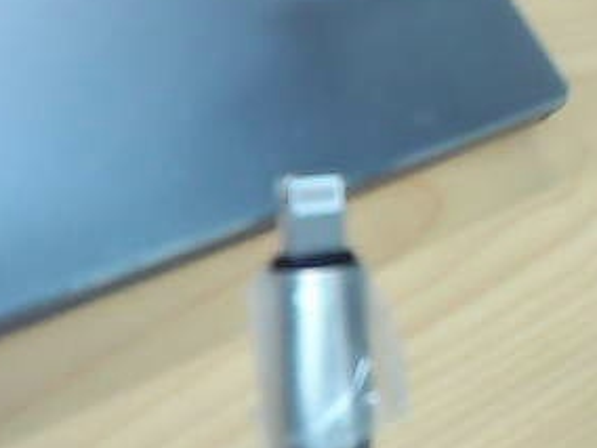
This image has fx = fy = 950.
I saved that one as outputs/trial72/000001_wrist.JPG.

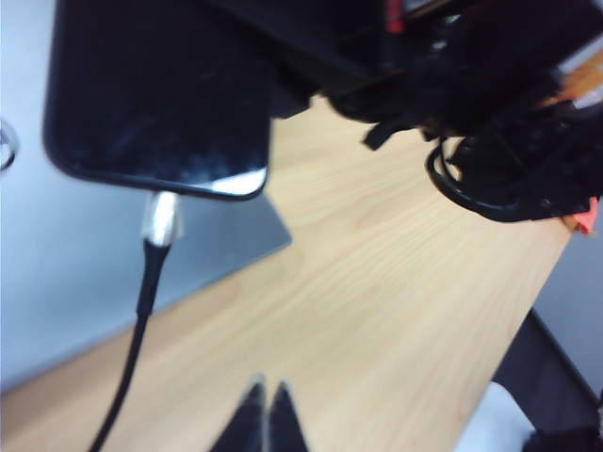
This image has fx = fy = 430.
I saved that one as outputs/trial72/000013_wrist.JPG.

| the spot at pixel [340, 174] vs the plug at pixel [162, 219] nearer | the plug at pixel [162, 219] |
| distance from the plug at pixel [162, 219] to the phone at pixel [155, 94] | 1.6 inches |
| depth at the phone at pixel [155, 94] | 5.6 inches |
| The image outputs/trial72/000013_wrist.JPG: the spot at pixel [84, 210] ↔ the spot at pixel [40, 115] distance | 2.4 inches |
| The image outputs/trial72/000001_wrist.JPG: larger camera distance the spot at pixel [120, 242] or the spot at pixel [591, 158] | the spot at pixel [591, 158] |
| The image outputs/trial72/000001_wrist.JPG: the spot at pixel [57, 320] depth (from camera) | 7.6 inches |
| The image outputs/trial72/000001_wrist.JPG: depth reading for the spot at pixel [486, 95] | 9.9 inches |
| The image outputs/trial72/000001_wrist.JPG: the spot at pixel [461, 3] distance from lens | 10.4 inches |
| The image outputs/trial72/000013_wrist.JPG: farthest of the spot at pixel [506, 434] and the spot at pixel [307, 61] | the spot at pixel [506, 434] |
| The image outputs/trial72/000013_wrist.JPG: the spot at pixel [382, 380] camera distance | 12.9 inches |
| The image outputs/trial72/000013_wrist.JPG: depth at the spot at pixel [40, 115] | 9.4 inches |
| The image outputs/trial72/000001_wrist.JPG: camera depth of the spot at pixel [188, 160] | 7.9 inches |
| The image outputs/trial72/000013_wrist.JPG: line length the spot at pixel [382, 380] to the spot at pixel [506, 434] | 5.9 inches |
